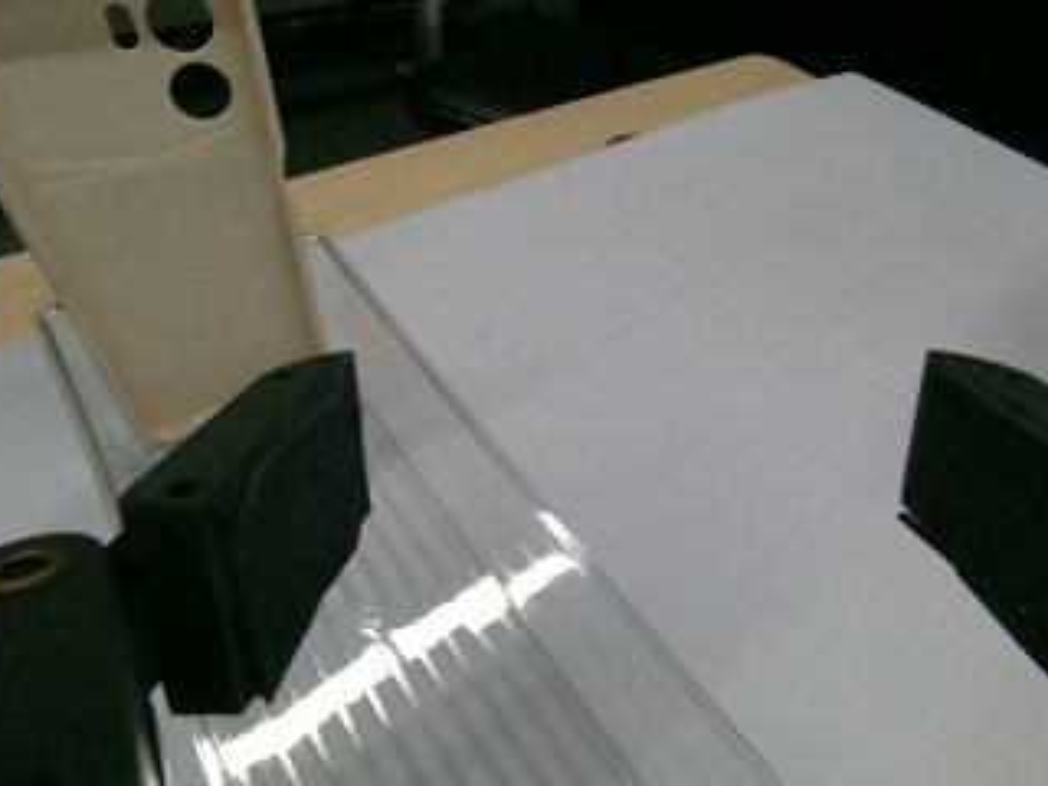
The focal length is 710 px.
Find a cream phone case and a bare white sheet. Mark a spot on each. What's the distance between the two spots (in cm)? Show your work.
Cream phone case: pixel (142, 198), depth: about 23.0 cm
Bare white sheet: pixel (751, 329), depth: about 38.1 cm
Offset in the image plane: about 23.4 cm
Depth offset = 38.1 - 23.0 = 15.1 cm
Total distance = sqrt(offset in the image plane^2 + depth offset^2) = sqrt(23.4^2 + 15.1^2) = 27.8 cm
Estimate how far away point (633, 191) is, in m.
0.457
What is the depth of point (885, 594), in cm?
28.3
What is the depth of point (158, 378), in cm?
27.2
